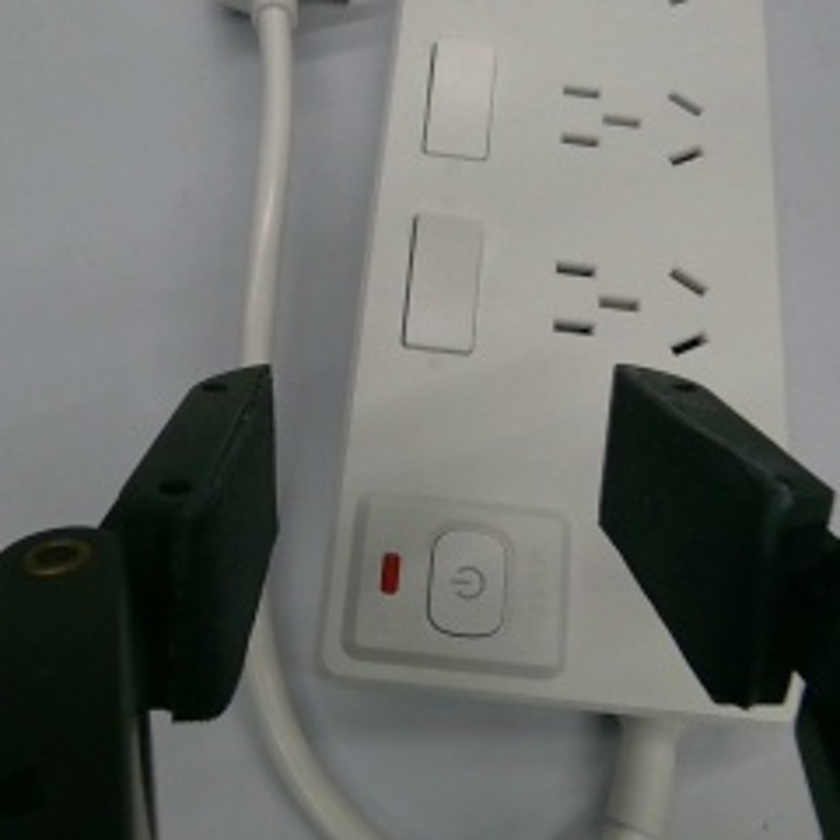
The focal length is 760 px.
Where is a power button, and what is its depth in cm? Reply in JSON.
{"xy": [467, 586], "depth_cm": 13.1}
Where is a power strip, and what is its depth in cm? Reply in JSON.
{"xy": [575, 239], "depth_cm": 15.5}
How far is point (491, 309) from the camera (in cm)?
14.9
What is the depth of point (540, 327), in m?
0.149
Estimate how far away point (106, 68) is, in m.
0.189
